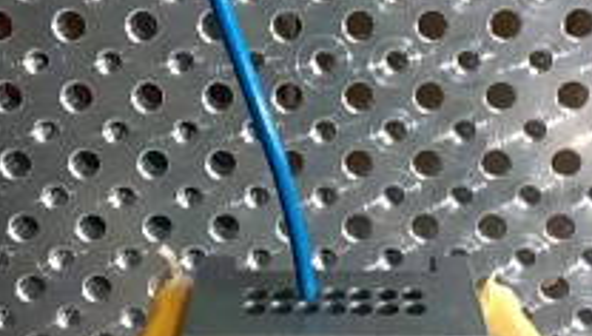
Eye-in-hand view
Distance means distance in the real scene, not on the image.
The direct distance between the spot at pixel <226, 175> and the spot at pixel <485, 183> works out to 0.076 m.
The camera's distance to the spot at pixel <163, 192> comes out to 0.255 m.
In this image, the depth of the spot at pixel <334, 103> is roughly 0.244 m.
The spot at pixel <12, 84> sits 0.250 m from the camera.
The z-distance from the camera to the spot at pixel <522, 95> is 0.242 m.
